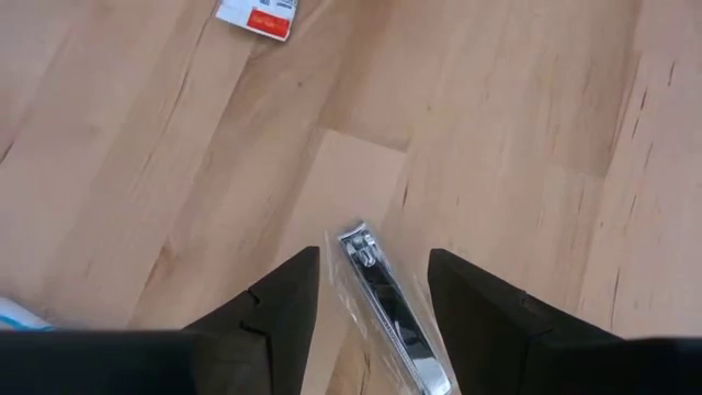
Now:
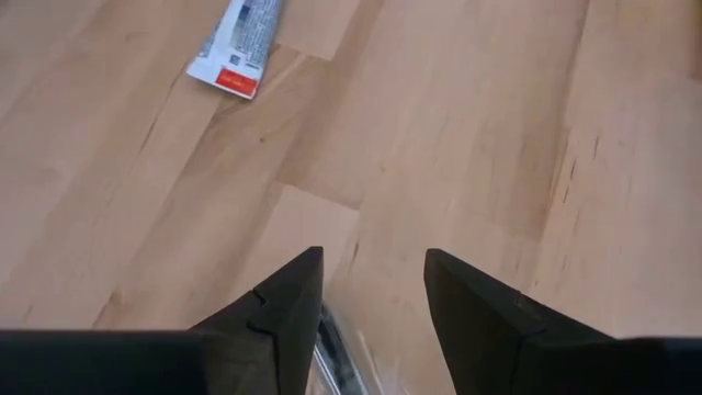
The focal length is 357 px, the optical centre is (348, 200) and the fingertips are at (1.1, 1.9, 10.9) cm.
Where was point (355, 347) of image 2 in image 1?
[409, 291]
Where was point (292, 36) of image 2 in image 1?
out of view
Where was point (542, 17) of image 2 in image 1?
out of view
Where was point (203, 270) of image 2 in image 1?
[249, 221]
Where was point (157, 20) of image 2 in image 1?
out of view
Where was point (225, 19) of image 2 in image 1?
out of view
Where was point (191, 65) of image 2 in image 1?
[220, 7]
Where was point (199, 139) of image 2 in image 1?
[234, 87]
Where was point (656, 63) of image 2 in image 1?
out of view
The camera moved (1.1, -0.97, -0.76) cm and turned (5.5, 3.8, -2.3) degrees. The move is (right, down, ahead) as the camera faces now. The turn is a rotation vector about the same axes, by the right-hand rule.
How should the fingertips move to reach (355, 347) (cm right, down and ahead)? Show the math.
Same point in image 1: (409, 291)
Lens distortion: small
Without the rotation = (409, 291) rotated by (-5.5, -3.8, 2.3) degrees = (382, 330)
Parallax in x = 382 − 355 = 27 px
Pixels from centre = 382 − 348 = 34 px
Depth = (focal length × move right − pixels from centre × move ahead) ÷ parallax = (357 × 1.1 − 34 × (-0.76)) ÷ 27 = (392.7 − (-25.84)) ÷ 27 = 418.54 ÷ 27 = 15.5 cm
Right of the camera = (x − centre x) × depth ÷ focal length = (355 − 348) × 15.5 ÷ 357 = 0.3 cm
Down from the camera = (y − centre y) × depth ÷ focal length = (347 − 200) × 15.5 ÷ 357 = 6.4 cm
From the fingertips = (right, down, depth) − fingertips = (0.3, 6.4, 15.5) − (1.1, 1.9, 10.9) = (-0.8, 4.5, 4.6) cm
Between the fingers? no
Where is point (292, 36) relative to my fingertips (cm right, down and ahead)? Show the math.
Same point in image 1: out of view, so can't triangulate
Depth by eye ≈ 20.2 cm
Right of the camera = (x − centre x) × depth ÷ focal length = (292 − 348) × 20.2 ÷ 357 = -3.2 cm
Down from the camera = (y − centre y) × depth ÷ focal length = (36 − 200) × 20.2 ÷ 357 = -9.3 cm
From the fingertips = (right, down, depth) − fingertips = (-3.2, -9.3, 20.2) − (1.1, 1.9, 10.9) = (-4.3, -11.2, 9.3) cm
Between the fingers? no
